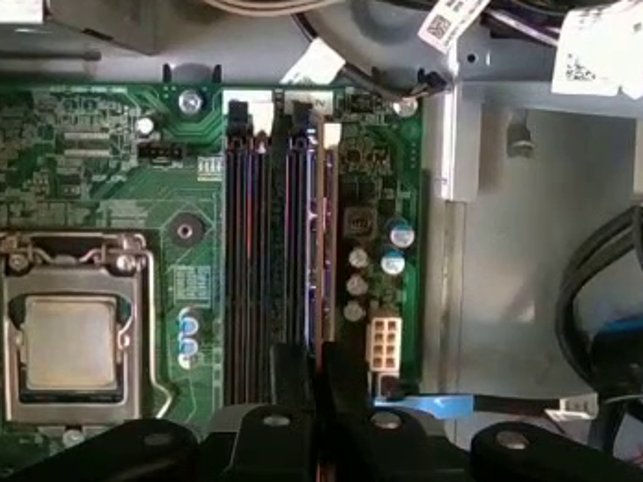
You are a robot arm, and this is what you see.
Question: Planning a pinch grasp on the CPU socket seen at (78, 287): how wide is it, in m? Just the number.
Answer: 0.049

